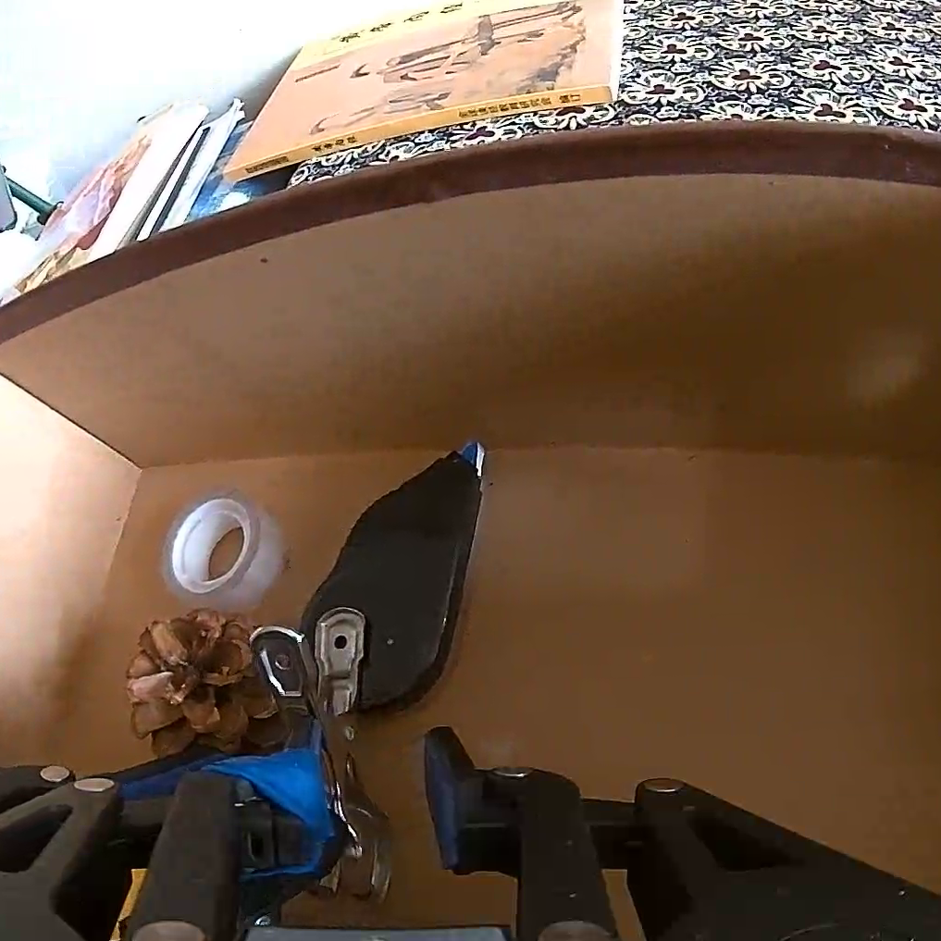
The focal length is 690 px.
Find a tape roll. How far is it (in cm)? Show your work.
Pixel: (192, 537)
Edges: (189, 602), (254, 505)
Span in pixels = sqrt((254 - 189)**2 + (602 - 505)**2) = 117 px
True span ~ 3.9 cm
Depth = focal length * true span / span in pixels = 690 * 3.9 / 117 = 23.0 cm
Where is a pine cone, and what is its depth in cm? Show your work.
Pixel: (192, 678)
Edges: (192, 610), (210, 744)
Span in pixels = sqrt((210 - 192)**2 + (744 - 610)**2) = 135 px
True span ~ 3.9 cm
Depth = focal length * true span / span in pixels = 690 * 3.9 / 135 = 19.9 cm
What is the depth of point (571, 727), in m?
0.171
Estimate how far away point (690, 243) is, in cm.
11.1
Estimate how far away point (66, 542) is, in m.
0.247
